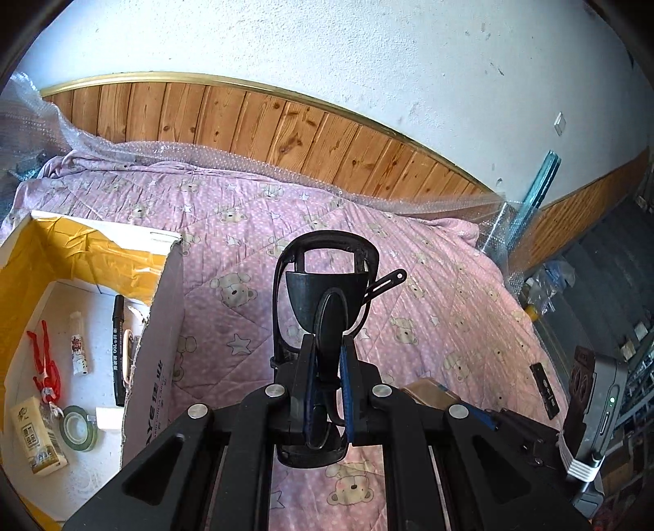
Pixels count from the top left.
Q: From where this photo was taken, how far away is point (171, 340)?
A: 199 millimeters.
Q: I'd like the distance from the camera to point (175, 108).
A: 376 millimeters.
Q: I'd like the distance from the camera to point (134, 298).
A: 241 millimeters.
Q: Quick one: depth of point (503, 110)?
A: 526 millimeters.
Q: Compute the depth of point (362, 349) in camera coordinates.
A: 344 millimeters.
